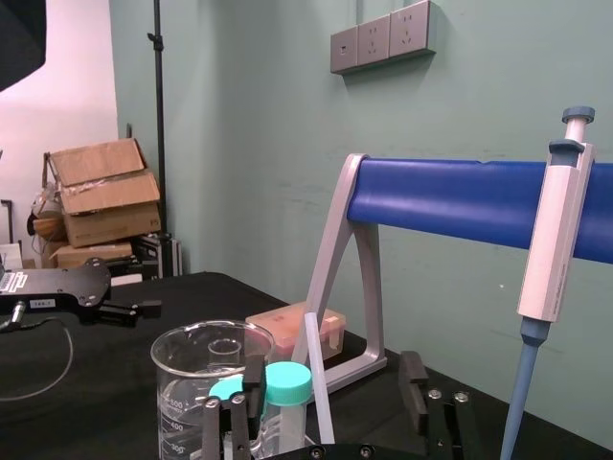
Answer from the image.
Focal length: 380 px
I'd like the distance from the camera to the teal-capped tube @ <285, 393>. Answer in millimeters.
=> Roughly 232 millimeters.
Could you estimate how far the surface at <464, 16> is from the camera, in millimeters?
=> Close to 685 millimeters.
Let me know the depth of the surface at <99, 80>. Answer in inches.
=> Roughly 92.4 inches.
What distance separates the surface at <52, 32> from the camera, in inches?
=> Around 85.5 inches.
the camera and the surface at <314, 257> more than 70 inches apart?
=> No
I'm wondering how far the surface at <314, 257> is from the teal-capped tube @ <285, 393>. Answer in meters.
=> roughly 0.848 meters
